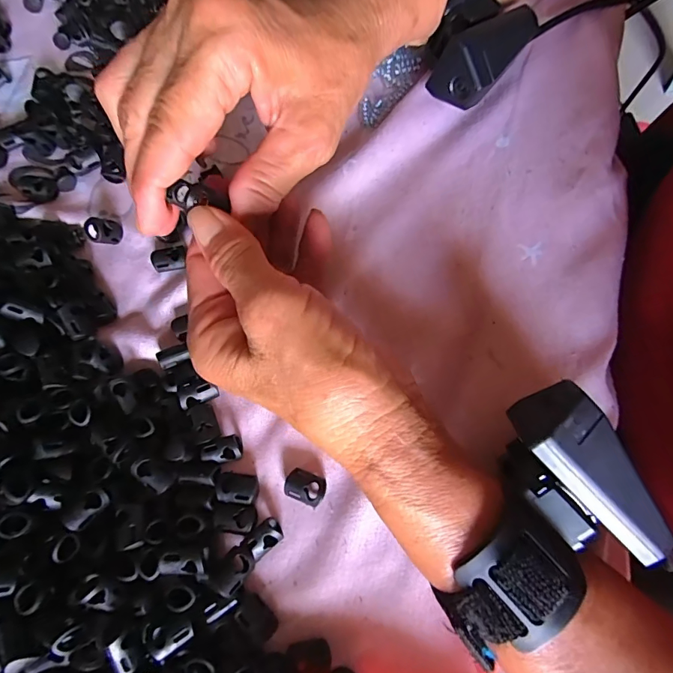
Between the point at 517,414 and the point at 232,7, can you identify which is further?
the point at 517,414

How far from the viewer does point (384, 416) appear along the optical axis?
0.493 feet

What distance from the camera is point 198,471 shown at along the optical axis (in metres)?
0.212

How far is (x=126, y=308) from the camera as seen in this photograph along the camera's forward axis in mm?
247

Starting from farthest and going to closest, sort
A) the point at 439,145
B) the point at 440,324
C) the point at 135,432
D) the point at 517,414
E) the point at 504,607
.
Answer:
1. the point at 439,145
2. the point at 440,324
3. the point at 135,432
4. the point at 517,414
5. the point at 504,607

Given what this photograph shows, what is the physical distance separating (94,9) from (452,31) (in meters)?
0.239

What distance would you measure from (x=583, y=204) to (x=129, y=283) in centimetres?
26.5

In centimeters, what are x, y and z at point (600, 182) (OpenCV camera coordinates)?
(15.0, -8.8, 24.3)

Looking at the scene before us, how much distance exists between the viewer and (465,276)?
24.0 cm

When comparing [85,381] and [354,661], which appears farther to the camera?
[85,381]

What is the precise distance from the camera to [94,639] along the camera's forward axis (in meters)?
0.184

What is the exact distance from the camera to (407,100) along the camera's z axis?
0.854 ft

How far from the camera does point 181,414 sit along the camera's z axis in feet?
0.727

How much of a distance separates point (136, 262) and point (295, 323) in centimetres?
15.2

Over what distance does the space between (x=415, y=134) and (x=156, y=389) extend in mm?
210

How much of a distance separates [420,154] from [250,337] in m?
0.175

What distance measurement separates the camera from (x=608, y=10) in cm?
27.6

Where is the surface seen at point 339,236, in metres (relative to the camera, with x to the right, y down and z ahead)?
(0.002, -0.059, 0.251)

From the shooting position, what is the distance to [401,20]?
20.1 centimetres

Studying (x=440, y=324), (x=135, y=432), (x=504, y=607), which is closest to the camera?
(x=504, y=607)

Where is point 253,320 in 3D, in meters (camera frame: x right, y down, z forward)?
(-0.029, -0.006, 0.152)

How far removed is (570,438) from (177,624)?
0.601 ft

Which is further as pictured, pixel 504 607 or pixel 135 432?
pixel 135 432
